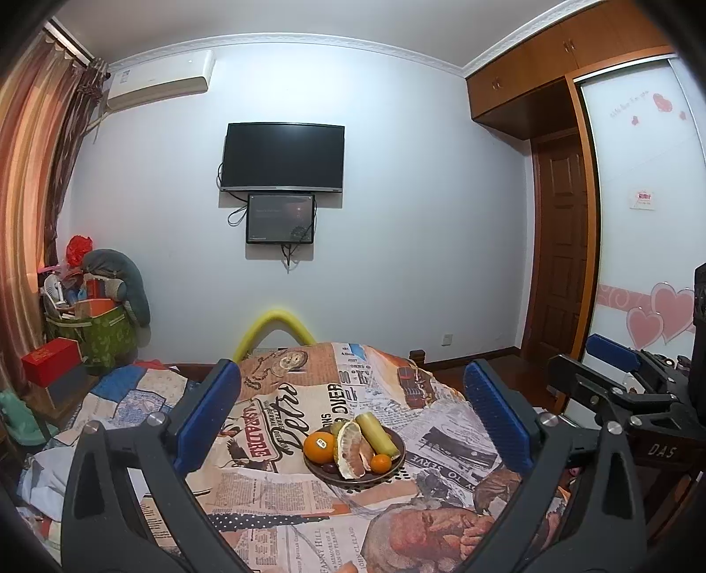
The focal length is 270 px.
Where along the depth axis is pixel (257, 137), counting from the camera? (in feet) Answer in JSON. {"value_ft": 4.5}
Which one's further back, pixel (208, 350) or pixel (377, 379)? Answer in JSON. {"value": "pixel (208, 350)"}
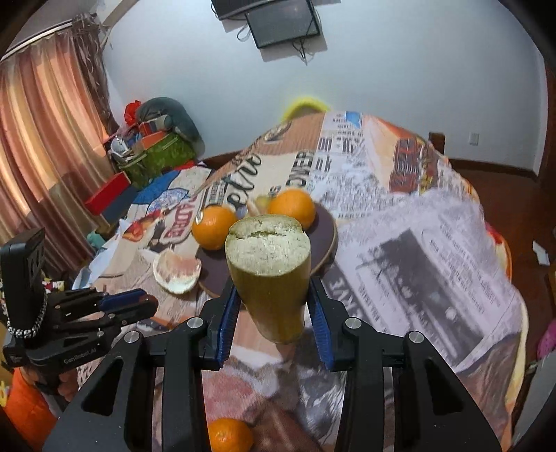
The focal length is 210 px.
Where along the depth axis is pixel (292, 244), counting from the camera? (in feet) Answer in JSON. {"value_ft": 0.3}
Which one's further back, pixel (292, 127) or pixel (153, 136)? Answer in JSON. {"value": "pixel (153, 136)"}
